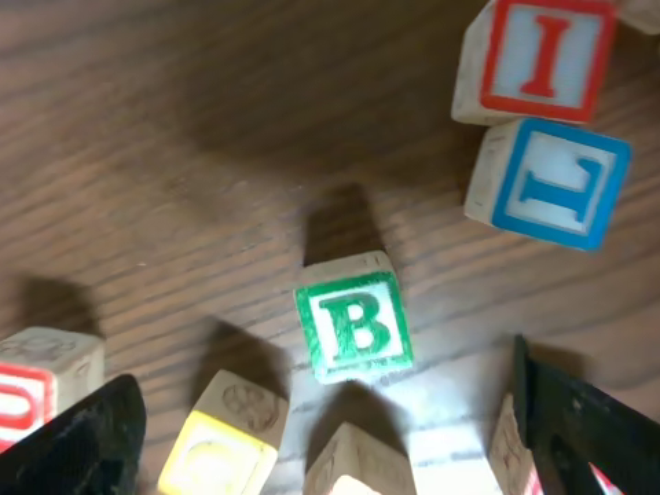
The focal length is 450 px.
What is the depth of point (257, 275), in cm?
16.1
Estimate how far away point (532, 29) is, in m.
0.113
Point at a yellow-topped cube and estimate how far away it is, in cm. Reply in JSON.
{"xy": [215, 447], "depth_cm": 13.7}
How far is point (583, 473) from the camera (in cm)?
8.1
